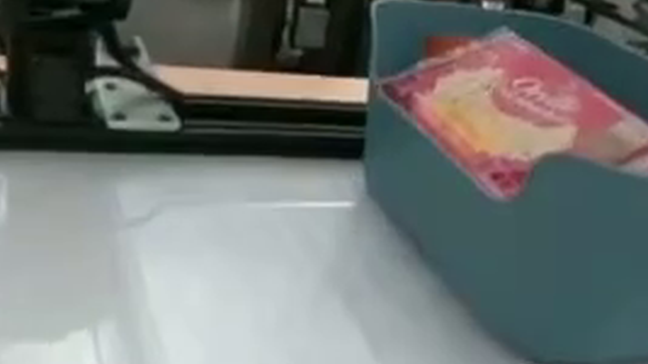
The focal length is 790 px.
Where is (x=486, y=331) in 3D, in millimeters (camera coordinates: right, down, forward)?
(86, 80, 412)

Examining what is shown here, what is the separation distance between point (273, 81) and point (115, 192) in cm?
24.0

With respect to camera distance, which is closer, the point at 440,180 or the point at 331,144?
the point at 440,180

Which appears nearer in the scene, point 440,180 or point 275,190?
point 440,180

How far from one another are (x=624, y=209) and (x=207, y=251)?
218mm

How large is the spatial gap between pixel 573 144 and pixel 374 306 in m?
0.13

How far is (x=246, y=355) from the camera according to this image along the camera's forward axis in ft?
1.18

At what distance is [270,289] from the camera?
411 millimetres

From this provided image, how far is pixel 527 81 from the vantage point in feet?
1.52

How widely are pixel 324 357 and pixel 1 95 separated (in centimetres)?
29.4

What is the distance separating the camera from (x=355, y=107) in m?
0.63

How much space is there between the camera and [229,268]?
42.3 cm

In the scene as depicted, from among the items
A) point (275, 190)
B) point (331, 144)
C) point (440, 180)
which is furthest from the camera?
point (331, 144)

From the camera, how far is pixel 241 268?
1.393 ft

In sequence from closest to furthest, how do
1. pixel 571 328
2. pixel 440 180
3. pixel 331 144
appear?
pixel 571 328 → pixel 440 180 → pixel 331 144

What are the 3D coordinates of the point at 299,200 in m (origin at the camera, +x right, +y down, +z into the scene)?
(-0.016, 0.013, 0.509)

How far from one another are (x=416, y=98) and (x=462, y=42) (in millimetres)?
108

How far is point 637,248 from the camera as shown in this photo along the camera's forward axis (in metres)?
0.35

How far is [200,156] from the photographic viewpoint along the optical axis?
0.54m

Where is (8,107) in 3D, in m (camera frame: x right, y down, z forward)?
(-0.200, -0.046, 0.505)

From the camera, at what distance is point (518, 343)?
39.2 centimetres

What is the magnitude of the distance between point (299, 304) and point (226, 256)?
2.15 inches
